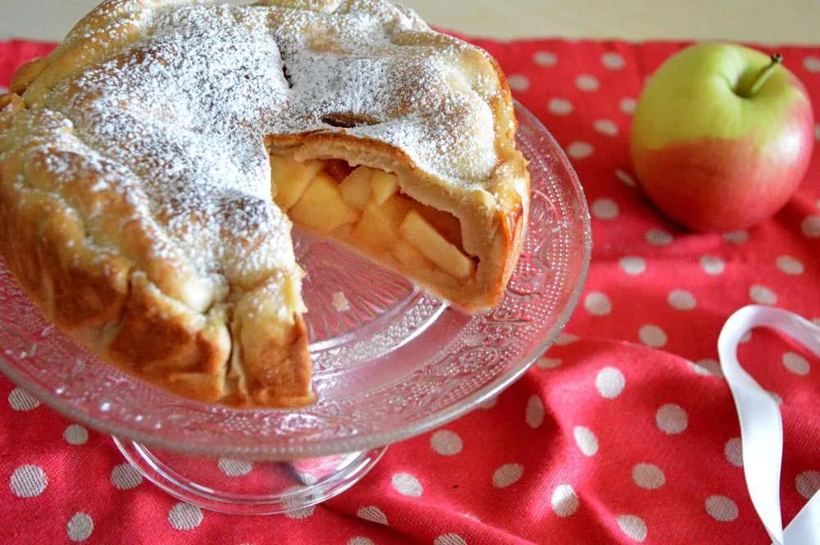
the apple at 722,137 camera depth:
0.603 m.
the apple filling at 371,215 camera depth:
0.534 m.
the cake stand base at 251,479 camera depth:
0.515 m.
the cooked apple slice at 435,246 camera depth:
0.525 m.
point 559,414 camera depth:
0.538 m.
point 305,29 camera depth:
0.542 m.
